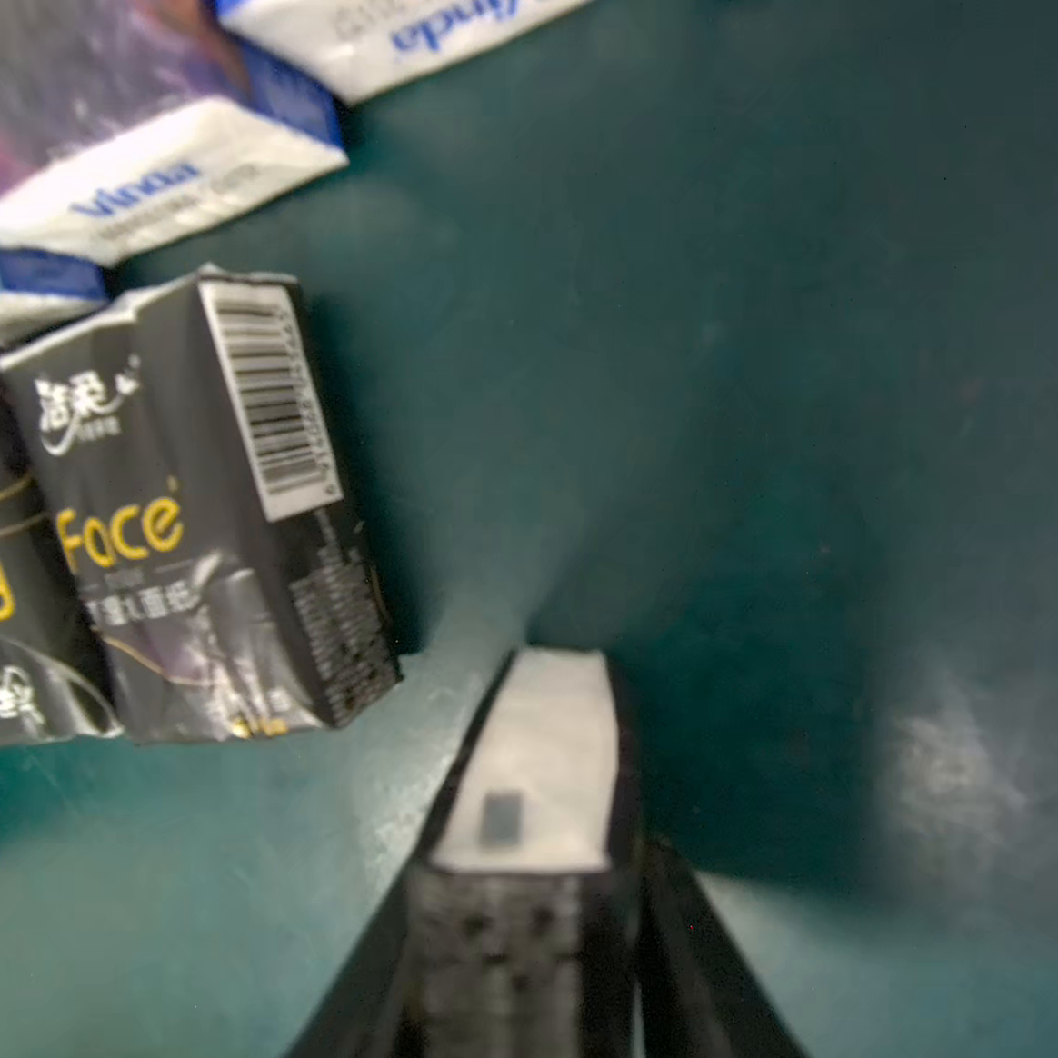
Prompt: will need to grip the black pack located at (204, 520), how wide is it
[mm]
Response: Looks like 45 millimetres.

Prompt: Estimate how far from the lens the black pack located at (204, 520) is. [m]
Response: The black pack located at (204, 520) sits about 0.086 metres away.

